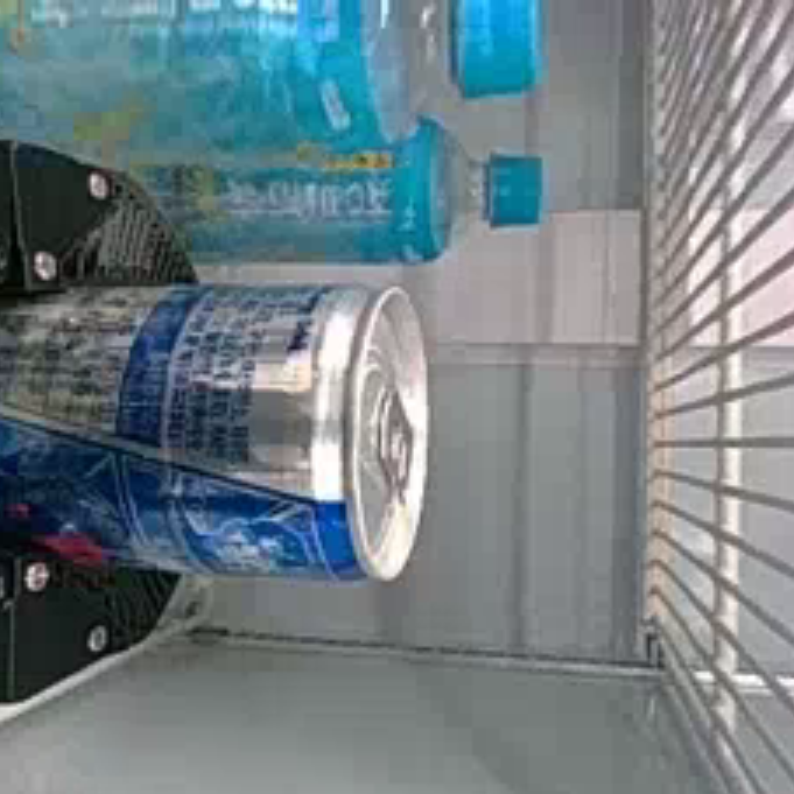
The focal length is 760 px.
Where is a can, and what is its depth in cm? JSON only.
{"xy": [180, 428], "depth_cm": 12.2}
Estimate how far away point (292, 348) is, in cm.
12.1
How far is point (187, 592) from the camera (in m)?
0.473
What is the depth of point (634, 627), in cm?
46.4
